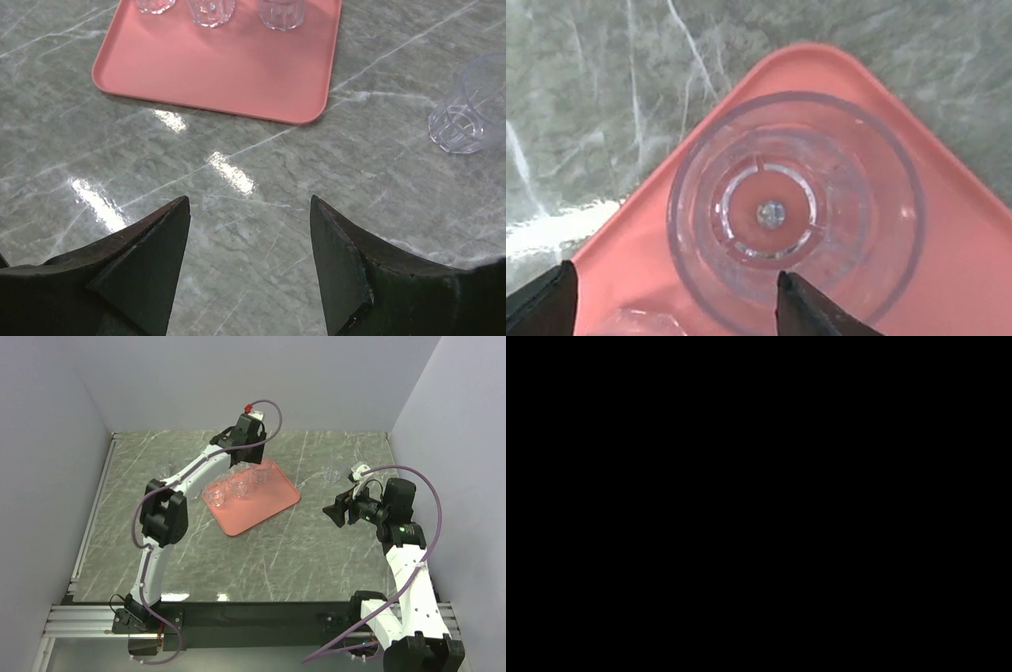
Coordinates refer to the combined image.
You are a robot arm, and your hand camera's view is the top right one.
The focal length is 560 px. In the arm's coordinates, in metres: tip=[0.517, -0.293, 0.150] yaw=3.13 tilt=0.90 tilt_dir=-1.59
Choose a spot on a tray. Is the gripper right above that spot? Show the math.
Tray: pixel (988, 283)
Where the gripper would land: (683, 256)
Offset right in the picture ~ 0.147 m
Offset up in the picture ~ -0.011 m
Picture right, in the arm's axes = (cos(yaw), sin(yaw)) = (cos(3.13), sin(3.13)) = (-1.000, 0.012)
Picture up, in the arm's axes = (-sin(yaw), cos(yaw)) = (-0.012, -1.000)
Move = offset right * picture right + offset up * picture up = 0.147 * (-1.000, 0.012) + (-0.011) * (-0.012, -1.000) = (-0.147, 0.013) m
Target = tip + move = (0.517, -0.293) + (-0.147, 0.013) = (0.370, -0.280) m
Length of the move = sqrt((-0.147)**2 + 0.013**2) = 0.148 m
Lined up (within 0.02 m)? 0.148 >= 0.02, so no
